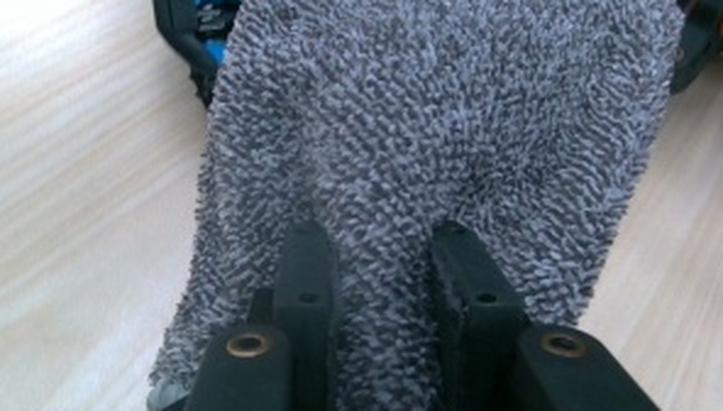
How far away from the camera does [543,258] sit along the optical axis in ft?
0.307

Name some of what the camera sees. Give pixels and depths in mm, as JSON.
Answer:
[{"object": "nubby fabric", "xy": [443, 94], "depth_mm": 102}]

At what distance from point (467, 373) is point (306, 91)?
0.065m

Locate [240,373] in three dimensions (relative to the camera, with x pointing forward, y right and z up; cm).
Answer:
(6.2, -1.5, -2.0)

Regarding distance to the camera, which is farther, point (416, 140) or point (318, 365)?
point (416, 140)

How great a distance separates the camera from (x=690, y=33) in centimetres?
18.9

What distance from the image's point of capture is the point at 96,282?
161 millimetres

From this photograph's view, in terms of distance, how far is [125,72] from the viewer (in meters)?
0.199

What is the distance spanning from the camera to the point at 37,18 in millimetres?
201

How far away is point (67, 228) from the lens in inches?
6.54

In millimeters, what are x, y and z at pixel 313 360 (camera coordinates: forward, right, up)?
(70, -6, -21)

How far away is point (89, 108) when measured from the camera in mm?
188

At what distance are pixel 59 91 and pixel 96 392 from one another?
11.0 centimetres

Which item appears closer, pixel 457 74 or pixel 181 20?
pixel 457 74

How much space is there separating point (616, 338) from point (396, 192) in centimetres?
14.1

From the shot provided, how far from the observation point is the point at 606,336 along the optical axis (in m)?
0.195

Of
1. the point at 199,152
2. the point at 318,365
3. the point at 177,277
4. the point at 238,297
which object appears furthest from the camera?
the point at 199,152

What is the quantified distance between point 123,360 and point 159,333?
0.013m
